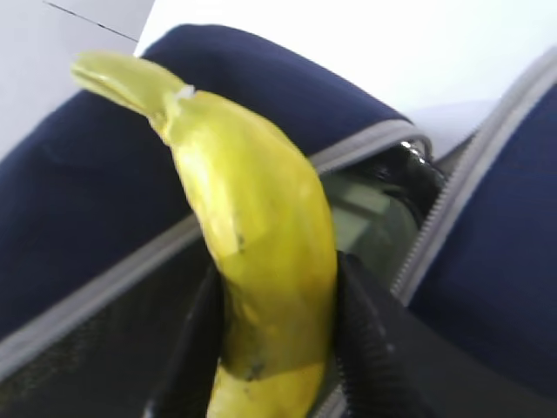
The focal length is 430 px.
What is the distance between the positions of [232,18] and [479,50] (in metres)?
0.284

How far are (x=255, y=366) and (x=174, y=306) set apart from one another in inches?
1.10

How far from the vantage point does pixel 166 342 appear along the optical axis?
0.076m

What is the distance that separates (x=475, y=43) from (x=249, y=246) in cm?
22.3

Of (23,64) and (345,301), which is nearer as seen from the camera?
(345,301)

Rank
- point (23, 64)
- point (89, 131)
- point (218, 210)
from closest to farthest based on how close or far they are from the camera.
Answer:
point (218, 210) → point (89, 131) → point (23, 64)

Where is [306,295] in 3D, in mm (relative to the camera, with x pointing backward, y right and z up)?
(-100, 6, -24)

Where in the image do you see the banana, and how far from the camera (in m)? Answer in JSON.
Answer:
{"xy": [261, 252], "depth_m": 0.094}

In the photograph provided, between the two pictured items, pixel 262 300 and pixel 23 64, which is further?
pixel 23 64

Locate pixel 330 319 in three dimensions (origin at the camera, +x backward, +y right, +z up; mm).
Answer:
(-107, 12, -31)

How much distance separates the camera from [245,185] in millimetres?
92

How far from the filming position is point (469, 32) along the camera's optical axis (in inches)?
10.08

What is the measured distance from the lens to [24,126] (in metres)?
0.952

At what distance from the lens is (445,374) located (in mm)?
67

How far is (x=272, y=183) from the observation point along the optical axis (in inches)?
3.69

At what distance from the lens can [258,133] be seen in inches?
3.82

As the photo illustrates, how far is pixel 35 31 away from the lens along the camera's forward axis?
885 millimetres

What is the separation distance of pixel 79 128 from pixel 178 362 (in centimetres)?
9.6
